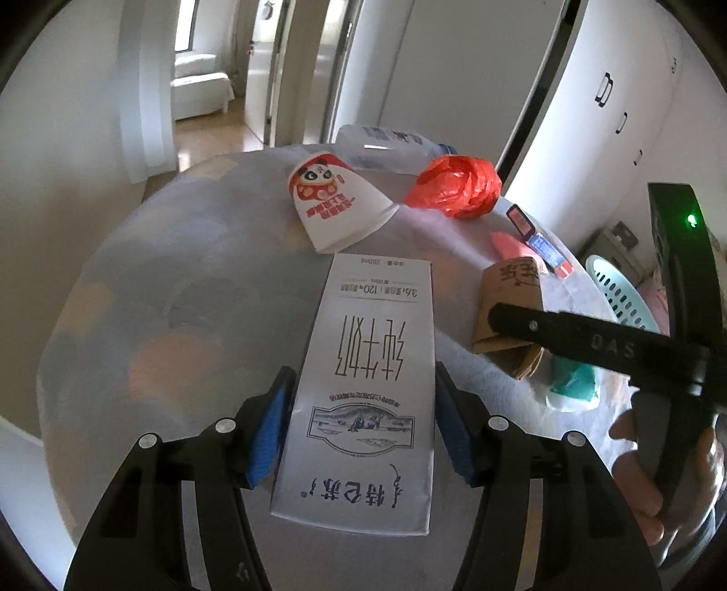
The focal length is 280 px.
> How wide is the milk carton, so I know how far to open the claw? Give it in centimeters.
5.1 cm
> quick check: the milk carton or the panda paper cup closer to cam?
The milk carton
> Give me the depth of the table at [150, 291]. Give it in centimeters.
15.1 cm
